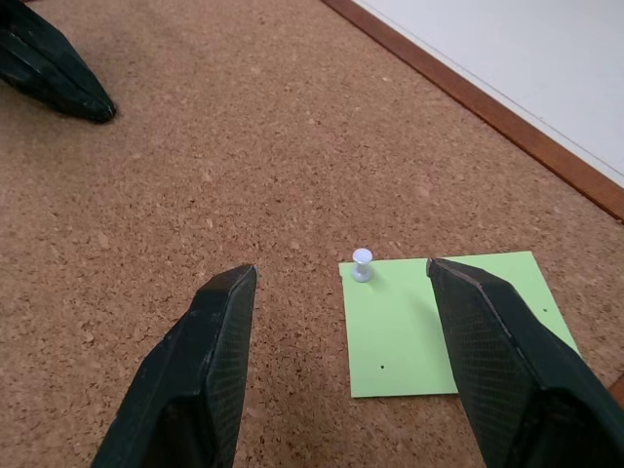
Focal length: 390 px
Tell me the depth offset from the green note near (x=398, y=323) to point (x=81, y=166).
A. 0.8 inches B. 1.3 inches C. 2.3 inches D. 3.9 inches
B
Point (x=477, y=408) is how far from the camera?
A. 1.5 inches B. 3.1 inches
B
What depth does the camera see point (x=157, y=17) at?
A. 16.0 inches B. 9.6 inches C. 5.8 inches D. 3.5 inches
B
Estimate the camera's range to point (x=79, y=208).
A. 11.9 inches B. 6.1 inches
B
How far off is point (x=63, y=391) from whoever took this picture?
A. 2.2 inches B. 4.6 inches
B
From this vantage point, how far off is point (x=474, y=16)?
A. 39.2 inches B. 26.1 inches C. 11.5 inches D. 17.3 inches
C
How far does the camera sit from point (x=225, y=274)?
A. 4.0 inches B. 2.6 inches
A
